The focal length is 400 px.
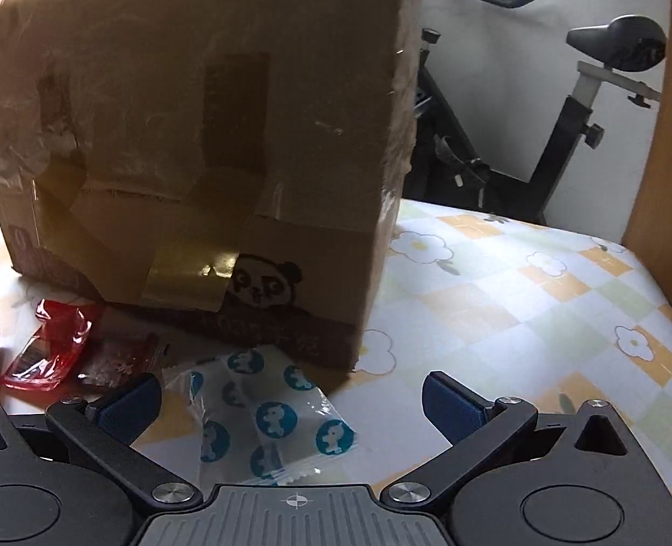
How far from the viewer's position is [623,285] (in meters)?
0.35

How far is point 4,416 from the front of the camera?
0.06 metres

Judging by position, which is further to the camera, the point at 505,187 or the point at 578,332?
the point at 505,187

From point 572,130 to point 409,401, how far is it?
849 millimetres

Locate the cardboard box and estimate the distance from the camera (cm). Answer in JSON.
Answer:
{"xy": [198, 132], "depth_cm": 16.7}

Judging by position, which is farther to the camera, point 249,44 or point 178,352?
point 178,352

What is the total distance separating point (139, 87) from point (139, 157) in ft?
0.12

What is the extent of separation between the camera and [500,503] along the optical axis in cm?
5.3

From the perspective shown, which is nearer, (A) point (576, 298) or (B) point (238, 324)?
(B) point (238, 324)

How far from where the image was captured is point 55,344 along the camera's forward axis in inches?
8.21

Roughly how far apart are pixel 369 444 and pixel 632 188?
3.706ft

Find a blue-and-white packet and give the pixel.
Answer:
[268, 421]

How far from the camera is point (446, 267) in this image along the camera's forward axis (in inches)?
13.65

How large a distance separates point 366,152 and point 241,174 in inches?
2.24

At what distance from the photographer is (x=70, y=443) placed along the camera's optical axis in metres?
0.06

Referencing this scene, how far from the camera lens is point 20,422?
0.07 m

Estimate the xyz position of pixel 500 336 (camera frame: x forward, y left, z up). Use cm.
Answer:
(27.2, -12.0, -4.5)

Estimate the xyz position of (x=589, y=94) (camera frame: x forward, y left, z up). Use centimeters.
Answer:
(70.5, -58.0, 39.8)

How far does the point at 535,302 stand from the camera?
312 mm
